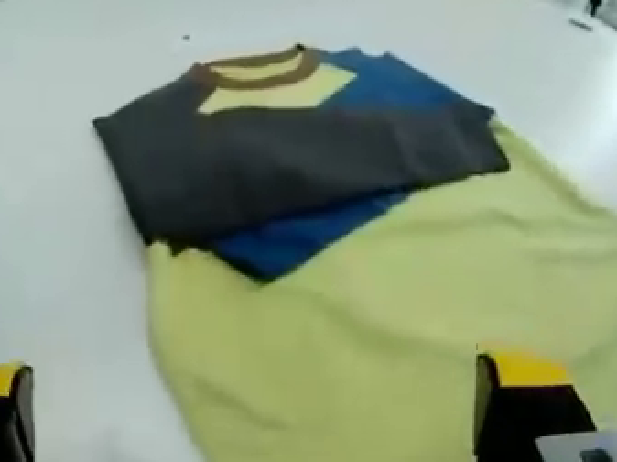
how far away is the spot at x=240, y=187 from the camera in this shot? ~23.1 cm
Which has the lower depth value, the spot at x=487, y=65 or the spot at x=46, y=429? the spot at x=46, y=429
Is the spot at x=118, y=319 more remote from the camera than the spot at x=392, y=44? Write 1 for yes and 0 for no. 0
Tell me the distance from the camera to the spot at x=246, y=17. ~46.8 cm
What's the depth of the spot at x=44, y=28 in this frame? ~42.6 cm
